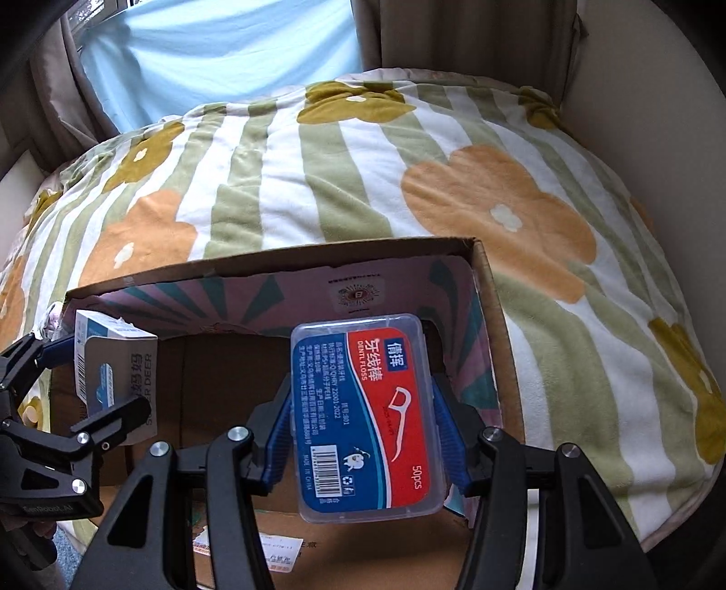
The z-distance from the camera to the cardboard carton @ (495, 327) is 0.105 meters.
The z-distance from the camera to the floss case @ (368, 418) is 0.091 meters.
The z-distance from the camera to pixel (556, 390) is 0.169 meters.
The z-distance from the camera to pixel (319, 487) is 0.080 meters.
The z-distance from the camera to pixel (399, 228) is 0.271 meters.
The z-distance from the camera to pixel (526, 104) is 0.490 meters.
